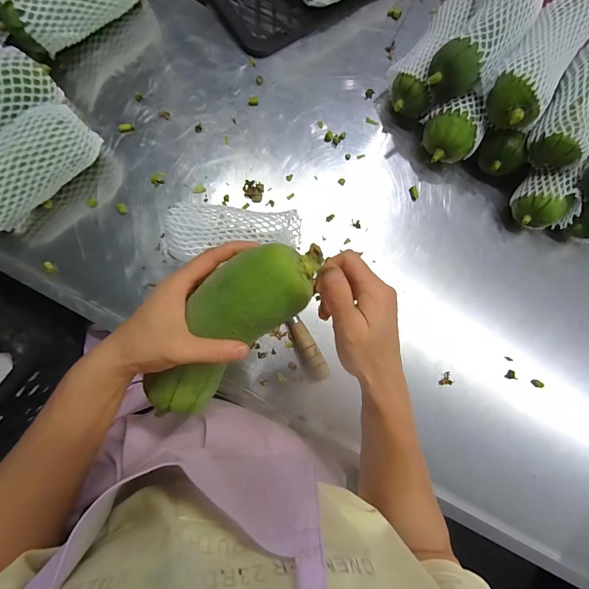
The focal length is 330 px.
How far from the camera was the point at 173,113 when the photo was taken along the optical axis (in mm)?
512

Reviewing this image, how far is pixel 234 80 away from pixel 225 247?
378mm

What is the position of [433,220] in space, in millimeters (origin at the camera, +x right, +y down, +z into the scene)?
(221, -116, 515)

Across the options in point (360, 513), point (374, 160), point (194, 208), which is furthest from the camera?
point (374, 160)

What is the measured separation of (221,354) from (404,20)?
2.061 feet

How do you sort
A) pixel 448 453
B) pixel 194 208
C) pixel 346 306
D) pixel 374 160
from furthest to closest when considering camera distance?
pixel 374 160 → pixel 448 453 → pixel 194 208 → pixel 346 306

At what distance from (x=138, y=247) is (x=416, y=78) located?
0.460 metres

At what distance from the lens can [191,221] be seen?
405 millimetres

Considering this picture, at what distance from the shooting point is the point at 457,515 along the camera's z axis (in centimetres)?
44.2

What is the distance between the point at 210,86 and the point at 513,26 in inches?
16.57

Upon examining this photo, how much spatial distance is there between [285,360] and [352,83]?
1.486ft

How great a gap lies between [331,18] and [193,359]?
0.594 meters

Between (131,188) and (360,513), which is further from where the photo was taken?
(131,188)

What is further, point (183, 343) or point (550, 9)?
point (550, 9)

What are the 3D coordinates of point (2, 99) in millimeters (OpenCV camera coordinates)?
(-354, -236, 424)

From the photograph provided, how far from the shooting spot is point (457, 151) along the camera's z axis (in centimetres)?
48.3

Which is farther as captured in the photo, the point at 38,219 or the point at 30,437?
the point at 38,219

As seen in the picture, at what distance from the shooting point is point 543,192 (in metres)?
0.459

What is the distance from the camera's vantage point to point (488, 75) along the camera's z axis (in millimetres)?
436

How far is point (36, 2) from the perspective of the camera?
17.24 inches

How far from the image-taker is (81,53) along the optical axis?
516mm

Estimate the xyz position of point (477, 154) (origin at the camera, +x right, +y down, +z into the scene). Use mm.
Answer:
(284, -214, 506)

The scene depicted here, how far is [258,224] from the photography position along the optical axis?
0.444 meters
